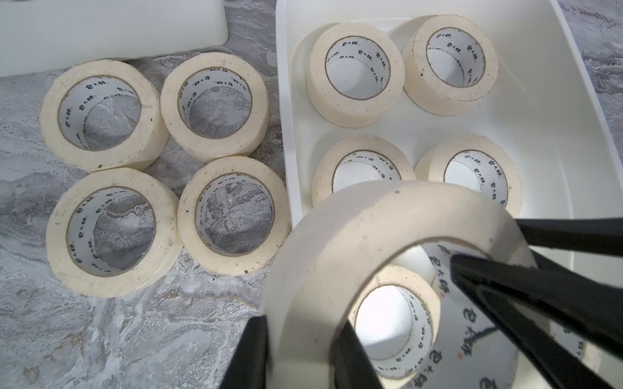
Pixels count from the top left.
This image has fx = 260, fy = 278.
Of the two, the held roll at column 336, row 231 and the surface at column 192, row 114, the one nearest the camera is the held roll at column 336, row 231.
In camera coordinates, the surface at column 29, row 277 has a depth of 253 millimetres.
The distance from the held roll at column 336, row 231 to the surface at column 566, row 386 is 99 millimetres.
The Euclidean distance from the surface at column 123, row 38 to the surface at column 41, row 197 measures 185 millimetres.
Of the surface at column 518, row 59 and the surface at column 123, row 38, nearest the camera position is the surface at column 123, row 38.
